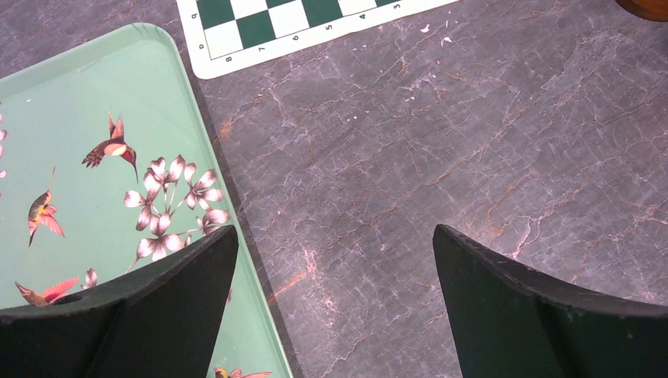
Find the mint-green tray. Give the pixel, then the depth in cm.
(79,118), 36.2 centimeters

